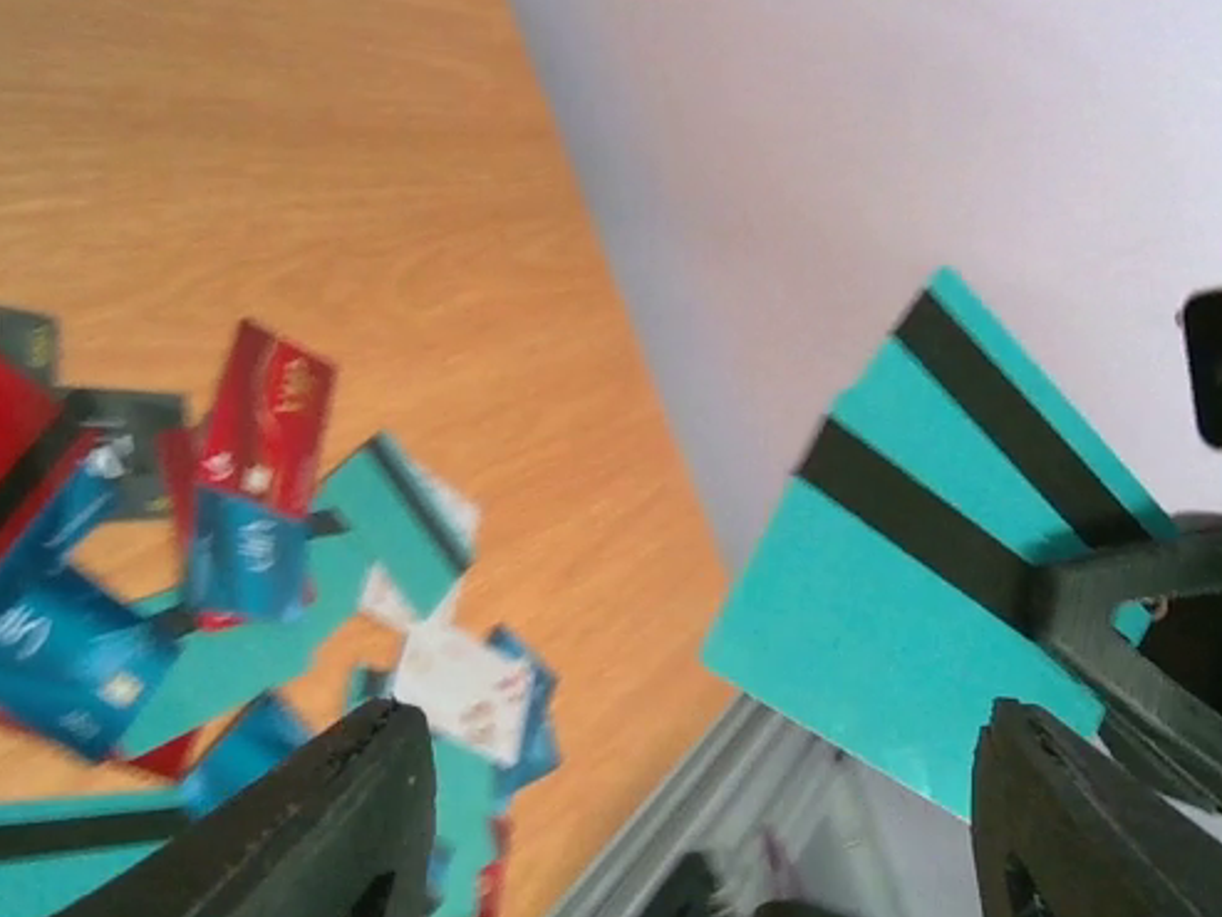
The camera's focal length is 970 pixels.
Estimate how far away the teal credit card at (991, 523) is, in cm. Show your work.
Real size ≈ 8.0 cm
Edges: (856, 754), (1065, 397)
Size in the image = √((1065 - 856)² + (754 - 397)²) = 414 px
Depth = focal length · real size / size in the image = 970 · 8.0 / 414 = 18.7 cm
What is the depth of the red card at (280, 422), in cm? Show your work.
Real size ≈ 5.1 cm
Edges: (216, 400), (321, 436)
Size in the image = √((321 - 216)² + (436 - 400)²) = 111 px
Depth = focal length · real size / size in the image = 970 · 5.1 / 111 = 44.6 cm
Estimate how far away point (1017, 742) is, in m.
0.089
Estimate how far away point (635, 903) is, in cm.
54.5
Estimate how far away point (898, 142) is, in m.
0.643
